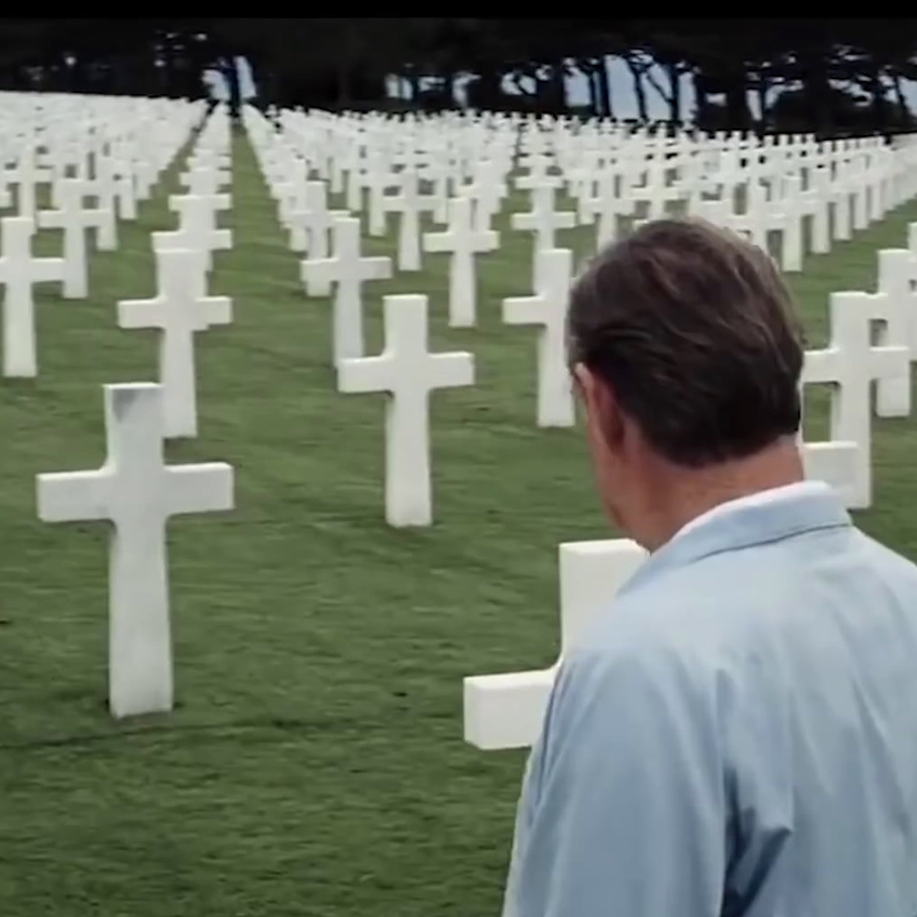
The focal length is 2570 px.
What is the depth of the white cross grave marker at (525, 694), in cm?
345.7
